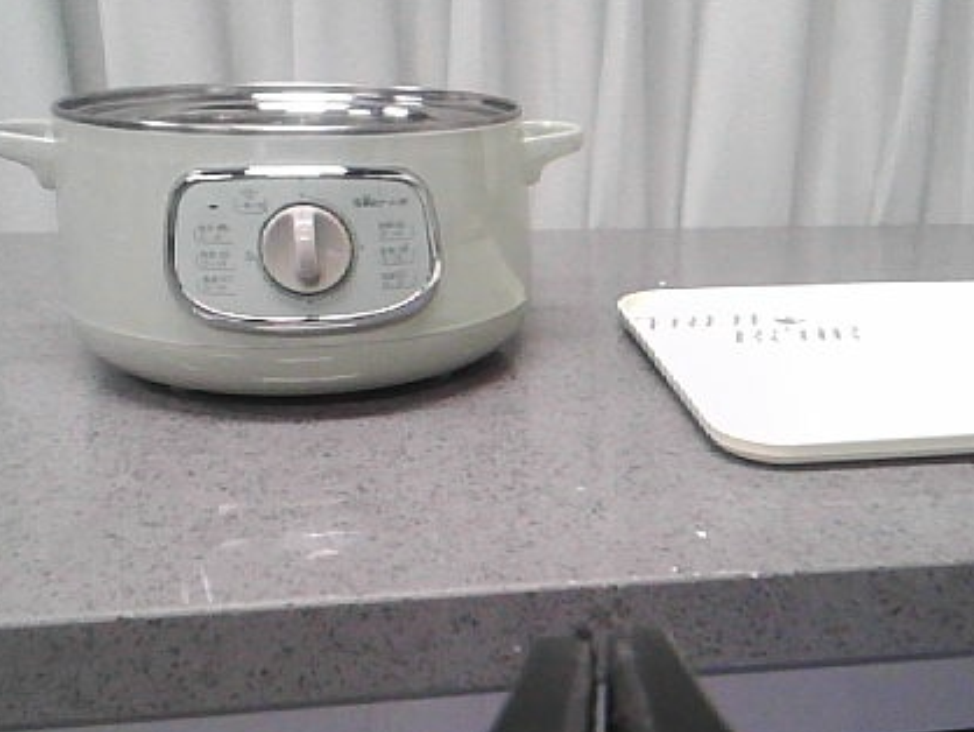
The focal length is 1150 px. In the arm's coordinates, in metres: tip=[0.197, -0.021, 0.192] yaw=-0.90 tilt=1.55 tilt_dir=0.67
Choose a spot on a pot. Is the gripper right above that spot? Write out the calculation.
Pot: pixel (269, 236)
Going straight down, the gripper lands: below the picture
Offset right in the picture ≈ -0.132 m
Offset up in the picture ≈ 0.397 m
Picture right, in the arm's axes = (cos(yaw), sin(yaw)) = (cos(-0.90), sin(-0.90)) = (0.622, -0.783)
Picture up, in the arm's axes = (-sin(yaw), cos(yaw)) = (0.783, 0.622)
Move = offset right × picture right + offset up × picture up = -0.132 × (0.622, -0.783) + 0.397 × (0.783, 0.622) = (0.229, 0.350) m
New position = tip + move = (0.197, -0.021) + (0.229, 0.350) = (0.426, 0.329) m
Distance to move = √(0.229² + 0.350²) = 0.418 m
Lined up (within 0.02 m)? 0.418 ≥ 0.02, so no
